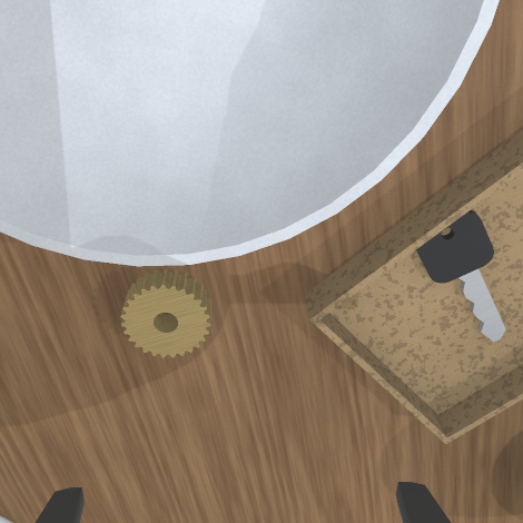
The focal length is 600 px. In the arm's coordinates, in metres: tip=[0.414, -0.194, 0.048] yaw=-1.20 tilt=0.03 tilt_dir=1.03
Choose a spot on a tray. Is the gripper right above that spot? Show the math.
Tray: pixel (521, 279)
Where the gripper would land: (239, 256)
Gap right in the image ~ 0.090 m
Gap up in the image ~ -0.007 m
Image right, in the arm's axes = (cos(yaw), sin(yaw)) = (cos(-1.20), sin(-1.20)) = (0.362, -0.932)
Image up, in the arm's axes = (-sin(yaw), cos(yaw)) = (0.932, 0.362)
Move = gap right * image right + gap up * image up = 0.090 * (0.362, -0.932) + (-0.007) * (0.932, 0.362) = (0.026, -0.086) m
Target = tip + move = (0.414, -0.194) + (0.026, -0.086) = (0.440, -0.280) m
Distance to move = sqrt(0.026**2 + (-0.086)**2) = 0.090 m
Lined up (within 0.02 m)? 0.090 >= 0.02, so no
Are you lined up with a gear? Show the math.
Gear: pixel (165, 326)
Where the gripper would land: (239, 256)
Gap right in the image ~ -0.024 m
Gap up in the image ~ -0.023 m
Image right, in the arm's axes = (cos(yaw), sin(yaw)) = (cos(-1.20), sin(-1.20)) = (0.362, -0.932)
Image up, in the arm's axes = (-sin(yaw), cos(yaw)) = (0.932, 0.362)
Move = gap right * image right + gap up * image up = -0.024 * (0.362, -0.932) + (-0.023) * (0.932, 0.362) = (-0.030, 0.014) m
Target = tip + move = (0.414, -0.194) + (-0.030, 0.014) = (0.384, -0.180) m
Distance to move = sqrt((-0.030)**2 + 0.014**2) = 0.033 m
Lined up (within 0.02 m)? 0.033 >= 0.02, so no
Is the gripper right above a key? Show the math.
Key: pixel (464, 265)
Where the gripper would land: (239, 256)
Gap right in the image ~ 0.069 m
Gap up in the image ~ 0.000 m
Image right, in the arm's axes = (cos(yaw), sin(yaw)) = (cos(-1.20), sin(-1.20)) = (0.362, -0.932)
Image up, in the arm's axes = (-sin(yaw), cos(yaw)) = (0.932, 0.362)
Move = gap right * image right + gap up * image up = 0.069 * (0.362, -0.932) + 0.000 * (0.932, 0.362) = (0.025, -0.064) m
Target = tip + move = (0.414, -0.194) + (0.025, -0.064) = (0.439, -0.258) m
Distance to move = sqrt(0.025**2 + (-0.064)**2) = 0.069 m
Lined up (within 0.02 m)? 0.069 >= 0.02, so no
